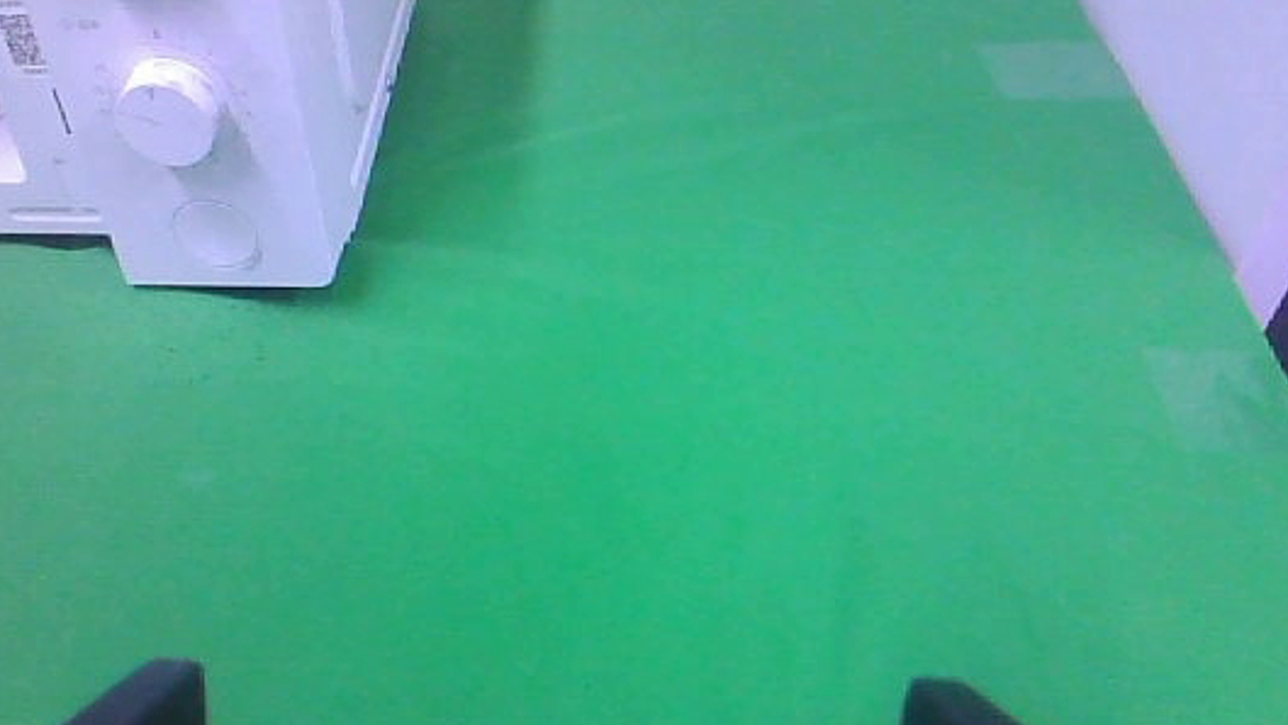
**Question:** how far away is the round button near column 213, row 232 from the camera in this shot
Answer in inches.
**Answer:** 19.9 inches

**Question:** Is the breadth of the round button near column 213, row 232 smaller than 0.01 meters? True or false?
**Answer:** false

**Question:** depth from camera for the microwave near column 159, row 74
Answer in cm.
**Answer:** 44.4 centimeters

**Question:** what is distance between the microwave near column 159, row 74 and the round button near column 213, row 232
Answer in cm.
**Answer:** 7.7 centimeters

